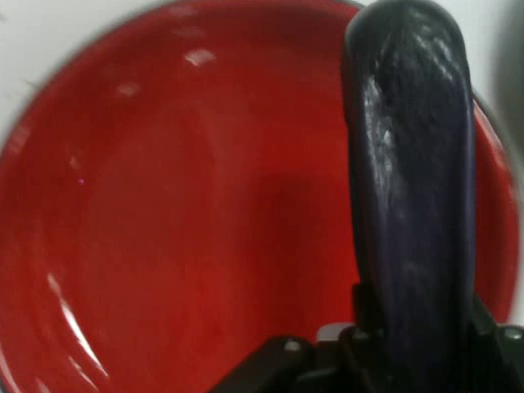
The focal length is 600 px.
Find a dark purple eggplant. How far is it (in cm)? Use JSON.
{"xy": [408, 103], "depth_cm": 14.4}
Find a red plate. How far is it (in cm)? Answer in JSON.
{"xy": [171, 199], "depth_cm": 30.2}
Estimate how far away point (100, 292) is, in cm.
29.7
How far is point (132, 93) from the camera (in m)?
0.302
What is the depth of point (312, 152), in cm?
30.3
